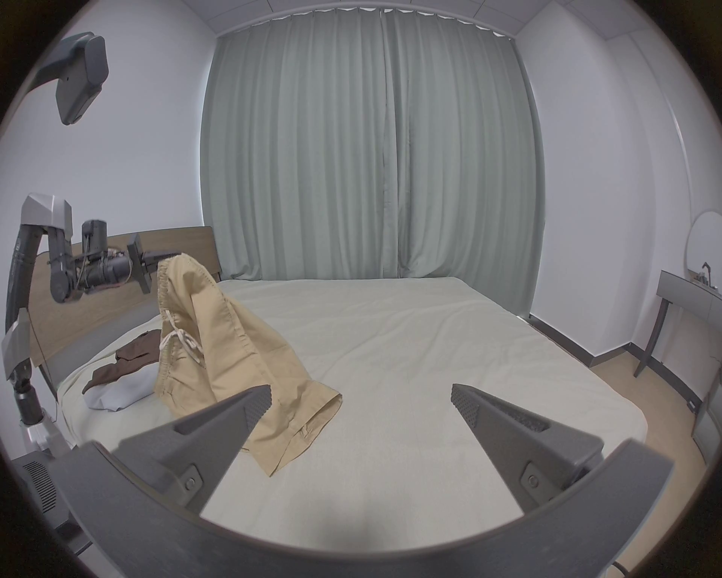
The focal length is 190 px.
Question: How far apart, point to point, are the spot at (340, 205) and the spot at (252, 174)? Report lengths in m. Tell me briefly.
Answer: About 0.7 m apart.

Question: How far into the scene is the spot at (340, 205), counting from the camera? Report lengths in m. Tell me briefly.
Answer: Roughly 1.3 m from the viewpoint.

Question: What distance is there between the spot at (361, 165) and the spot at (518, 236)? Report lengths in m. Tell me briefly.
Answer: The distance is about 1.3 m.

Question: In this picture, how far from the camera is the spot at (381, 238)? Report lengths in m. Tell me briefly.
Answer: It's about 1.4 m away.

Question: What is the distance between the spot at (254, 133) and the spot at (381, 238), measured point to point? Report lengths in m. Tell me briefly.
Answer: About 1.3 m.

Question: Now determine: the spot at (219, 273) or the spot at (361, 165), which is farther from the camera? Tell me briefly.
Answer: The spot at (219, 273) is further away.

